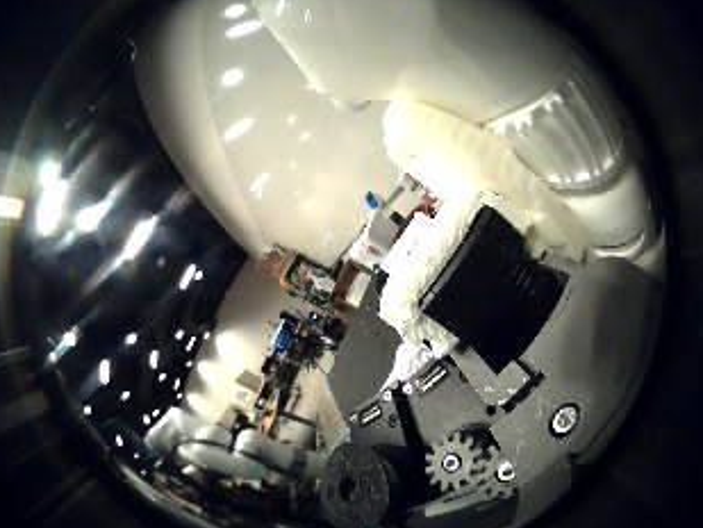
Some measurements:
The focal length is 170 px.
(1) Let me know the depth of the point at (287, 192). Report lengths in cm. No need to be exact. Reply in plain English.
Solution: Measured from the camera, the point at (287, 192) is 126 centimetres away.
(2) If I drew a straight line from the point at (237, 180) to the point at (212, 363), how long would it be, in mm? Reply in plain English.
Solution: Measured point to point, the point at (237, 180) and the point at (212, 363) are 5982 millimetres apart.
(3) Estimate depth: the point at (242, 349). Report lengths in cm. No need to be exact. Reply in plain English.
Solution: Along the camera's viewing axis, the point at (242, 349) is 461 centimetres out.
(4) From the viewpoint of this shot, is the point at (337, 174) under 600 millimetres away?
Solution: No
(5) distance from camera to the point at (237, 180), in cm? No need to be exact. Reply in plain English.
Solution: The point at (237, 180) has a depth from the camera of 137 centimetres.
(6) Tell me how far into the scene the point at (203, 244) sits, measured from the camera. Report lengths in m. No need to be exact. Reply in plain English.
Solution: In camera coordinates, the point at (203, 244) has a depth of 3.53 metres.
